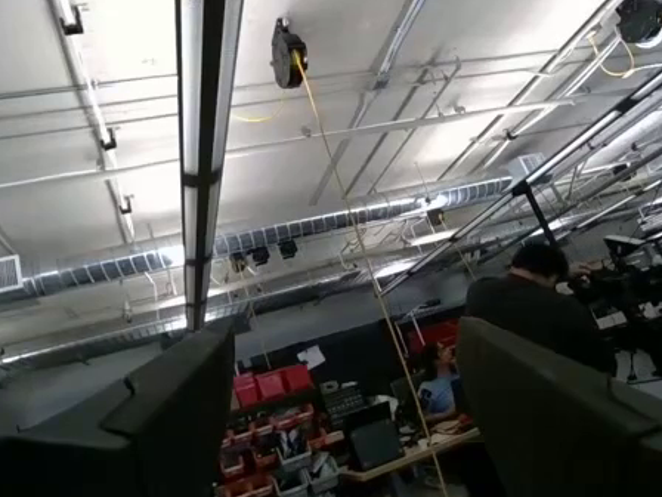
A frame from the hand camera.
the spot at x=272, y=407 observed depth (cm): 226.7
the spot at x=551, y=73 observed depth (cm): 423.7
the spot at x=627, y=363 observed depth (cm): 207.8
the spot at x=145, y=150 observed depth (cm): 318.4
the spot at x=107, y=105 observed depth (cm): 274.6
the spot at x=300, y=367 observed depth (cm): 234.9
